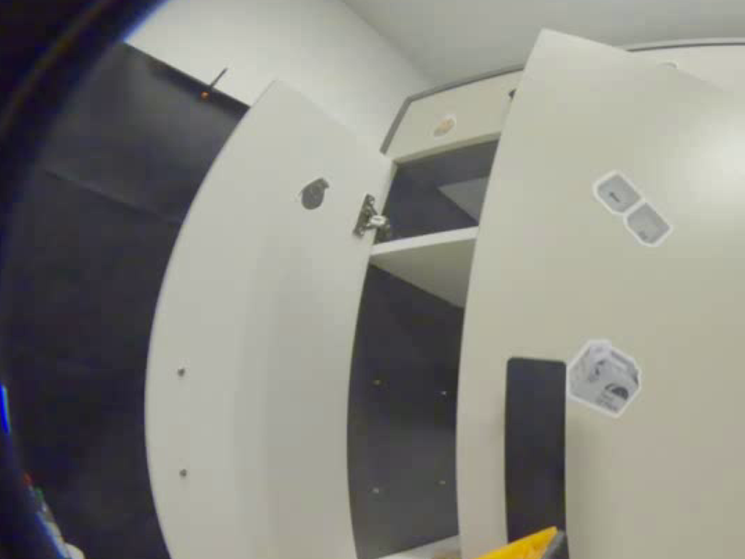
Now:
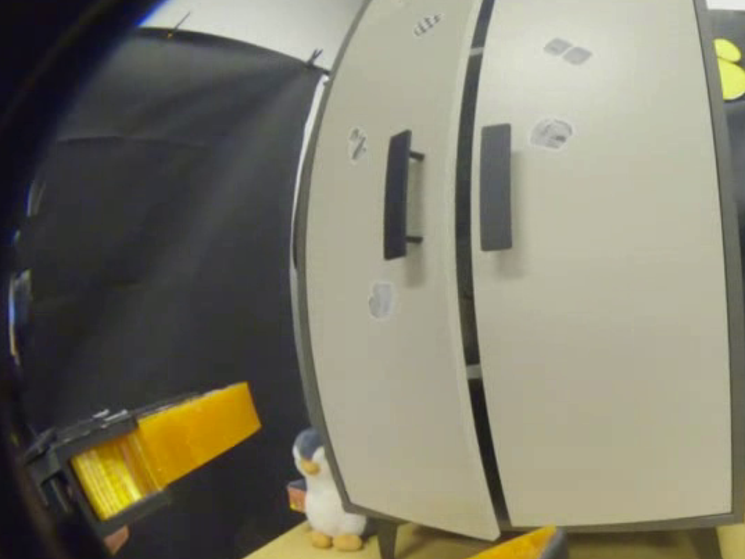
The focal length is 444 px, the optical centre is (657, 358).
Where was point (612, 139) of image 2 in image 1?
[668, 402]
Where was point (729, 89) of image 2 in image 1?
out of view
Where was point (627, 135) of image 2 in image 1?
[688, 396]
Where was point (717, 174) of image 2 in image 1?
out of view
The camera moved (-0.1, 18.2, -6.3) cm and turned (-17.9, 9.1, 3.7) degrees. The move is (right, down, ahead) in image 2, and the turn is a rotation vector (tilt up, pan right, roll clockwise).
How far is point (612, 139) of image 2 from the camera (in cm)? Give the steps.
In image 1: (668, 402)
Lens distortion: too large to triangulate
Depth ≈ 39.4 cm
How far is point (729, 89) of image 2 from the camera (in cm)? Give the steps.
In image 1: out of view, so can't triangulate
Depth ≈ 89.6 cm
